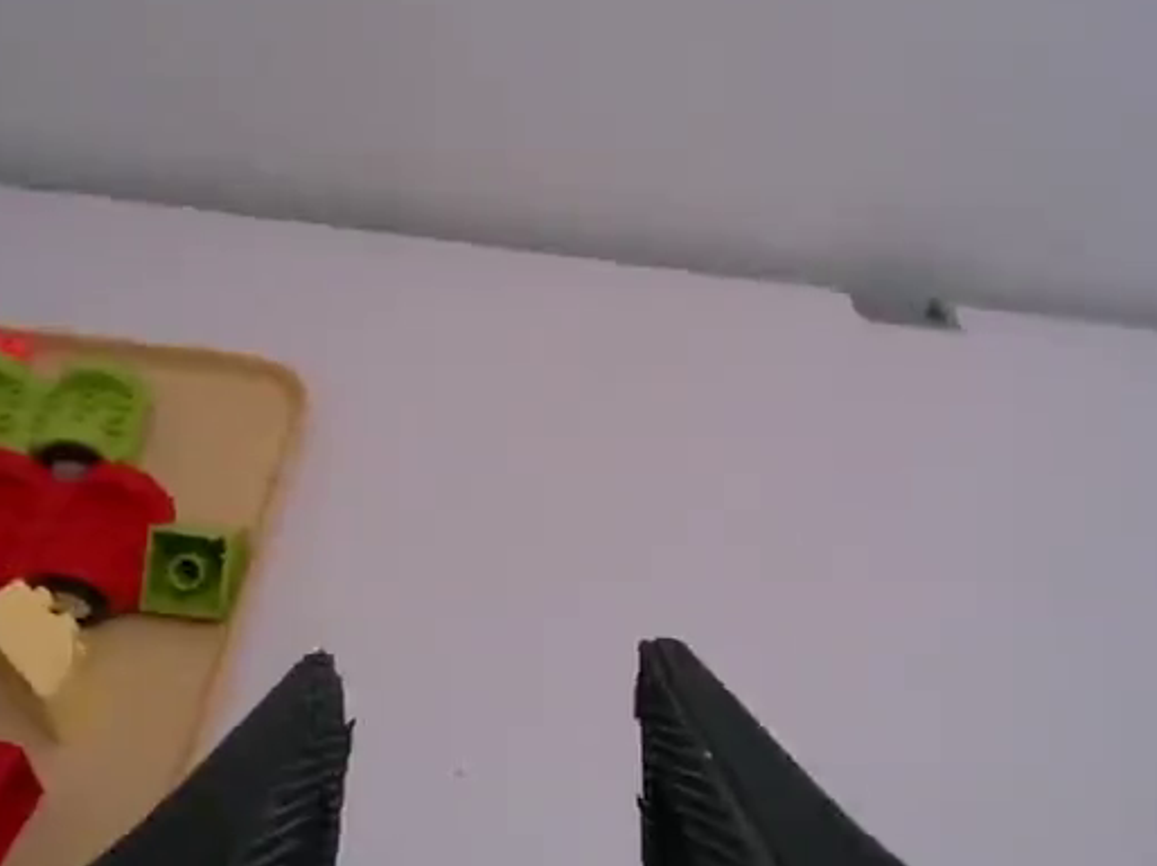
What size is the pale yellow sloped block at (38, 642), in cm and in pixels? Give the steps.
True span: about 4.7 cm
Opposite edges: (2, 589), (75, 697)
Apparent span = sqrt((75 - 2)^2 + (697 - 589)^2) = 130 px
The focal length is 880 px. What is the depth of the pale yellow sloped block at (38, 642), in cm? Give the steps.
Distance from the camera = focal length * true span / apparent span = 880 * 4.7 / 130 = 31.8 cm
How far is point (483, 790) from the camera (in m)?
0.311
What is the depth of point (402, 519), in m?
0.398
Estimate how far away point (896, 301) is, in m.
0.614
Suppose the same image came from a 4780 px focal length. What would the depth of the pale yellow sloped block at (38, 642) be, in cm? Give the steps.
Distance from the camera = focal length * true span / apparent span = 4780 * 4.7 / 130 = 172.8 cm
